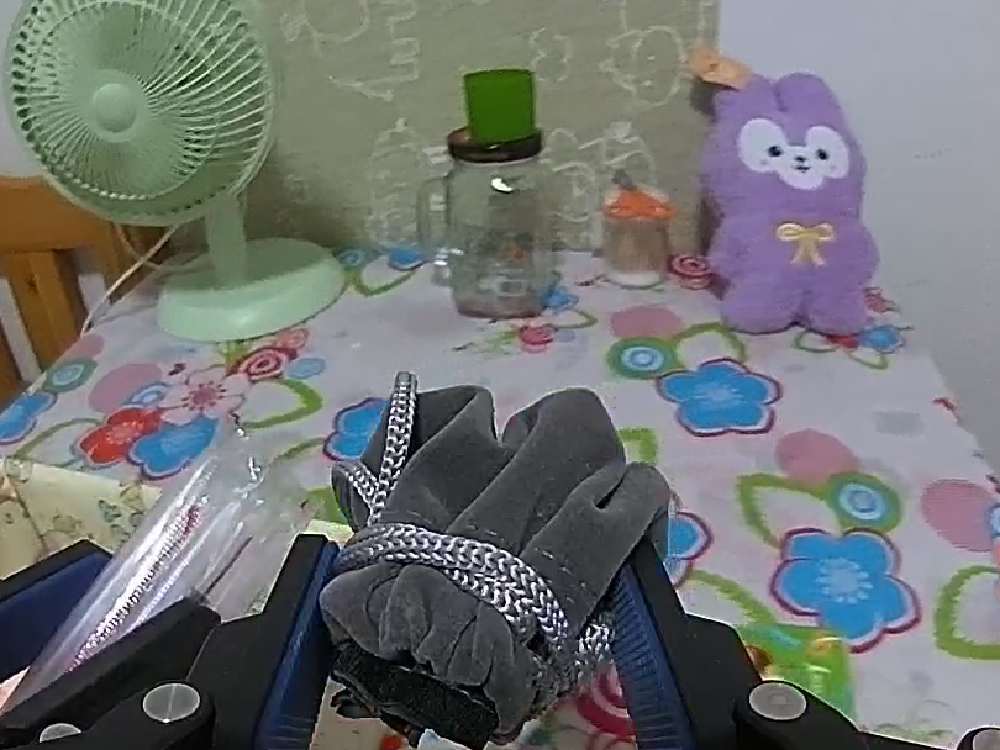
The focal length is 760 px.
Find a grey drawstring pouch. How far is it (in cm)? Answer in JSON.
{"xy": [488, 545], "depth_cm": 9.9}
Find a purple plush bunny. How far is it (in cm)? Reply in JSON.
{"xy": [783, 156], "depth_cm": 53.4}
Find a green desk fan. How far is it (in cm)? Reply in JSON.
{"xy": [138, 56], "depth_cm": 43.3}
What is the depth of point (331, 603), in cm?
10.1
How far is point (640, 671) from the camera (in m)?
0.093
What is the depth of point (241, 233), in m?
0.620
